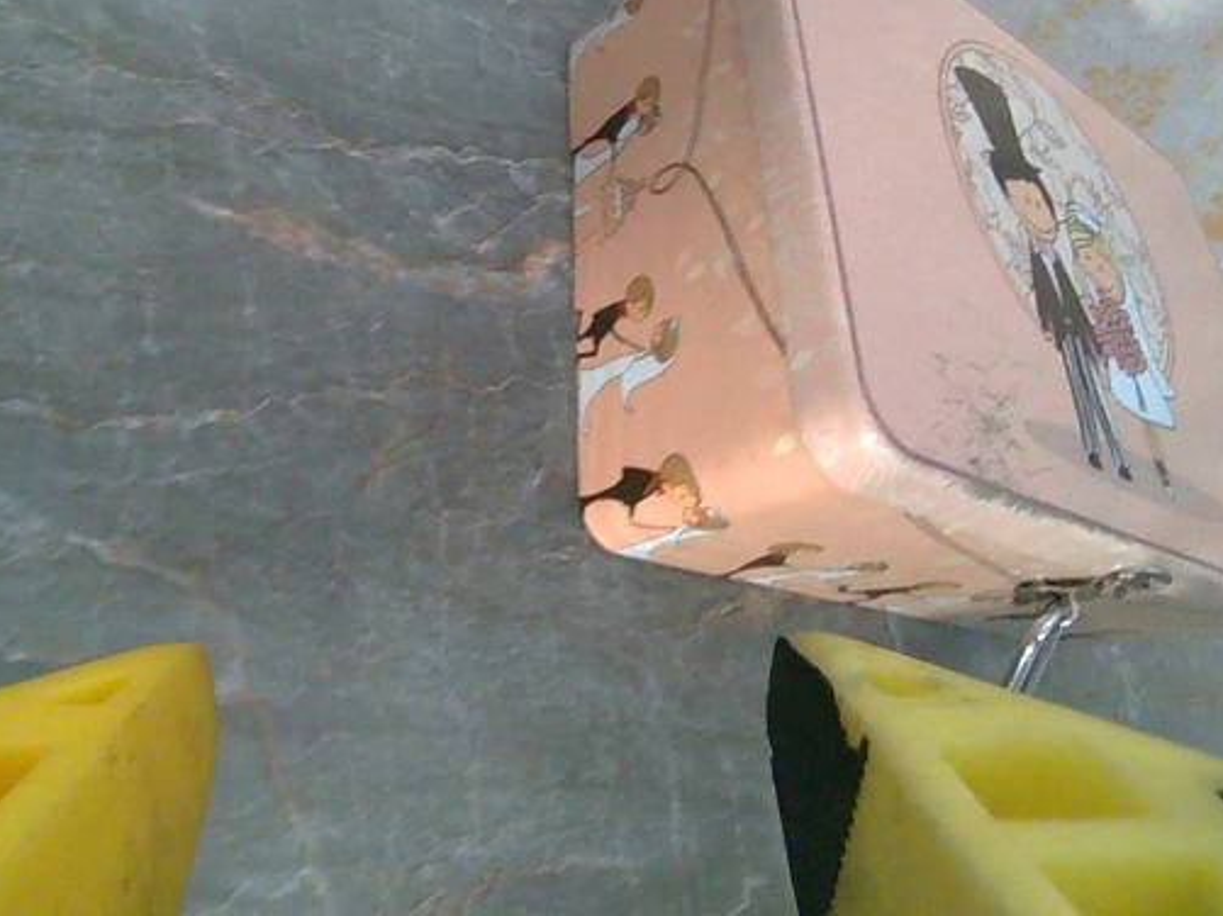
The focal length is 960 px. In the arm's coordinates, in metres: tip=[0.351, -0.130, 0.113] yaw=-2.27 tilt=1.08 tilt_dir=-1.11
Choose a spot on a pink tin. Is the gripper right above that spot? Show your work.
Pink tin: pixel (917, 361)
Where the gripper would land: (143, 755)
Offset right in the picture ≈ 0.119 m
Offset up in the picture ≈ 0.075 m
Picture right, in the arm's axes = (cos(yaw), sin(yaw)) = (cos(-2.27), sin(-2.27)) = (-0.644, -0.765)
Picture up, in the arm's axes = (-sin(yaw), cos(yaw)) = (0.765, -0.644)
Move = offset right * picture right + offset up * picture up = 0.119 * (-0.644, -0.765) + 0.075 * (0.765, -0.644) = (-0.019, -0.139) m
Target = tip + move = (0.351, -0.130) + (-0.019, -0.139) = (0.332, -0.269) m
Length of the move = sqrt((-0.019)^2 + (-0.139)^2) = 0.140 m
Lined up (within 0.02 m)? 0.140 >= 0.02, so no
